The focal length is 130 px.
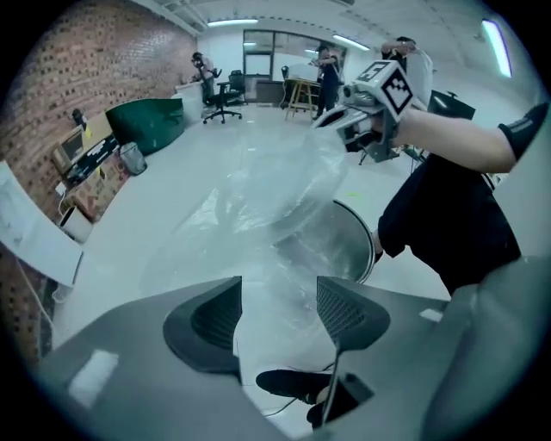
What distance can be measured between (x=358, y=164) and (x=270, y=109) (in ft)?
8.920

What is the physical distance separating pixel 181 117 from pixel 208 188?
166.9 cm

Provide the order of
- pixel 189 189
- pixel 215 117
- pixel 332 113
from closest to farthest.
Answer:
pixel 332 113, pixel 189 189, pixel 215 117

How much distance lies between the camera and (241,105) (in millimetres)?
3056

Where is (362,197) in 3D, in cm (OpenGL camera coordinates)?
(61.3, 13.1, -83.5)

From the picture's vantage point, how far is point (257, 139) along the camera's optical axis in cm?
130.5

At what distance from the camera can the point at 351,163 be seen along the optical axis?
3.813ft

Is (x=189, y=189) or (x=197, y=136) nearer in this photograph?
(x=189, y=189)

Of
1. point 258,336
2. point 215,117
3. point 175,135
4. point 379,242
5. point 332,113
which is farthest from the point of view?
point 215,117

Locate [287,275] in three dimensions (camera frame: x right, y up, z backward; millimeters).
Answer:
(44, -235, -486)

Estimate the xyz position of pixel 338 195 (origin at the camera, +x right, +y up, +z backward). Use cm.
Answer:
(41.8, 13.5, -82.5)

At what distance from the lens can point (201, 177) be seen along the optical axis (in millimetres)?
838

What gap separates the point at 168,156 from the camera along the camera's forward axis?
1057mm

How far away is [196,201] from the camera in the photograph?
0.689 meters

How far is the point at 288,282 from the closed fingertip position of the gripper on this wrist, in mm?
416

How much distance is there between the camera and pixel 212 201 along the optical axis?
27.58 inches

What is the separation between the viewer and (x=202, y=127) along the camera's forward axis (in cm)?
162.5

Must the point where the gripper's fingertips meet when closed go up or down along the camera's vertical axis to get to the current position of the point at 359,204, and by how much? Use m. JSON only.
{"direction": "up", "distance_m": 0.130}

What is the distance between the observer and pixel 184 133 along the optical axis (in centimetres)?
152.3

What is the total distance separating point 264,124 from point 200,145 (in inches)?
40.79

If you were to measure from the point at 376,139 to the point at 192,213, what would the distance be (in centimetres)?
79.3

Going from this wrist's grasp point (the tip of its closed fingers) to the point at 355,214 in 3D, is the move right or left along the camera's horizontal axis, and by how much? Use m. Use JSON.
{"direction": "right", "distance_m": 0.206}

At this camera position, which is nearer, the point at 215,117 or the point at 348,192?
the point at 348,192

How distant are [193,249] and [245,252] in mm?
245

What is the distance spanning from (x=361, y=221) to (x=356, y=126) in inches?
9.54

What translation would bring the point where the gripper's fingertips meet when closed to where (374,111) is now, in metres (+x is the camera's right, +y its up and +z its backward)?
(0.123, 0.195, -0.012)

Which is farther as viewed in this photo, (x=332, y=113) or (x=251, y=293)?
(x=251, y=293)
